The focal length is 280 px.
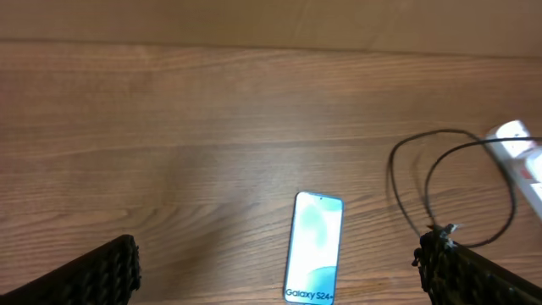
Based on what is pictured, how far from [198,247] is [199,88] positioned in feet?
0.787

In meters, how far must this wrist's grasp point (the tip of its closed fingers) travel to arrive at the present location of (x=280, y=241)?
0.329

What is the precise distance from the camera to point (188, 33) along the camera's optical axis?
1.361 ft

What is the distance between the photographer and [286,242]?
0.411 meters

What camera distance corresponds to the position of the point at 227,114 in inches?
17.01

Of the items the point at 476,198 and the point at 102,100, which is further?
the point at 476,198

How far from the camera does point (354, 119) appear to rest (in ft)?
1.536

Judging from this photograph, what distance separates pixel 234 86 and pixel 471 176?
44.4 cm

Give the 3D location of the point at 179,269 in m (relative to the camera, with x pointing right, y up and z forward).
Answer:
(-0.128, -0.162, 0.379)

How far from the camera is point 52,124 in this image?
387 millimetres

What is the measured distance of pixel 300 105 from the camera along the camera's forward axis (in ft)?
1.496

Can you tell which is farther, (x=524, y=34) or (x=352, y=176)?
(x=524, y=34)

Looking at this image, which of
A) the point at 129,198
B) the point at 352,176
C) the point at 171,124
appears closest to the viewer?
the point at 129,198

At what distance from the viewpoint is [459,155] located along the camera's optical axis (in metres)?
0.490

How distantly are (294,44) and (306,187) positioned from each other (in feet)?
0.786

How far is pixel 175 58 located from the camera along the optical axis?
436 millimetres

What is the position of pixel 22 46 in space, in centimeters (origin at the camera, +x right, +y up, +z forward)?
(-36.5, 15.7, 40.0)

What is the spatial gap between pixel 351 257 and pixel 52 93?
0.506 meters

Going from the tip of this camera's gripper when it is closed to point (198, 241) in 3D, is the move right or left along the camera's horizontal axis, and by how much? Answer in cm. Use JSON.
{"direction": "left", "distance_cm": 10.3}

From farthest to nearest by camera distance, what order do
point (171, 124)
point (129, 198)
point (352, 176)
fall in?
1. point (352, 176)
2. point (171, 124)
3. point (129, 198)

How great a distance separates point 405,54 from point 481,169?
0.823 ft

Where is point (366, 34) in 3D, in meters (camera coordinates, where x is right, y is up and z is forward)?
(0.155, 0.195, 0.450)

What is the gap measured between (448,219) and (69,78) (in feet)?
2.107

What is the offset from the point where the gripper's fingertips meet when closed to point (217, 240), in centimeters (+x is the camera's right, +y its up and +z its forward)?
(-7.7, -9.1, 30.0)

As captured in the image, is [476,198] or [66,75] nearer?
[66,75]

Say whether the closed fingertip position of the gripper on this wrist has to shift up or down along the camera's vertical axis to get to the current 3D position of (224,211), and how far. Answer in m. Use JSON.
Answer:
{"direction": "down", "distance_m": 0.052}

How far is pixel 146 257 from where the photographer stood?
37.5 cm
